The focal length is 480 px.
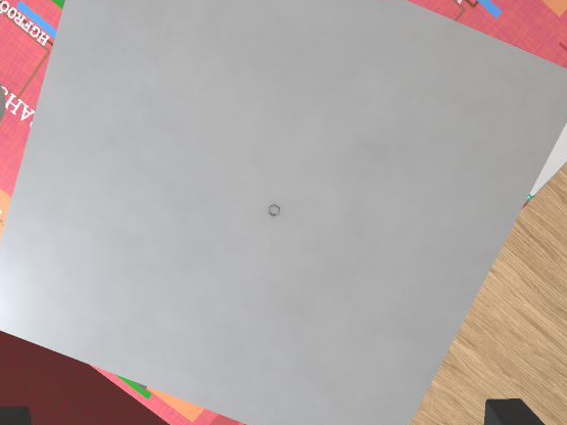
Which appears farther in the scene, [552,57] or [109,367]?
[109,367]

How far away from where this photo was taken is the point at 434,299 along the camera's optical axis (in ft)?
1.37

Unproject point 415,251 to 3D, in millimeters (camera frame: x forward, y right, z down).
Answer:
(410, 113, 34)

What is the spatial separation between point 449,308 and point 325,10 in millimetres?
269

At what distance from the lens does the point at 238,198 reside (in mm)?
412

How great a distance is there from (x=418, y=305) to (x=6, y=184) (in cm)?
37.3

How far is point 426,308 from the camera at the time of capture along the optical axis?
16.49 inches

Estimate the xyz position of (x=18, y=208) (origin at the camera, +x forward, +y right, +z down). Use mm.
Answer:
(428, -230, -3)

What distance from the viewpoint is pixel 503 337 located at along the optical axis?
3.658 feet

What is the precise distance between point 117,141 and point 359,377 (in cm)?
29.7

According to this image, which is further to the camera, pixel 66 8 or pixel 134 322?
pixel 134 322

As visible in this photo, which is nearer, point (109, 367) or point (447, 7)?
point (447, 7)

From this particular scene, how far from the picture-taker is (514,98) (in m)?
0.38

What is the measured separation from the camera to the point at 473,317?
111.0 centimetres

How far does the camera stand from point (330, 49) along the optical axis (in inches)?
15.05

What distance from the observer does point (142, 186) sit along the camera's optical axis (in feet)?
1.36

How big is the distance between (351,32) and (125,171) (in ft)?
0.72
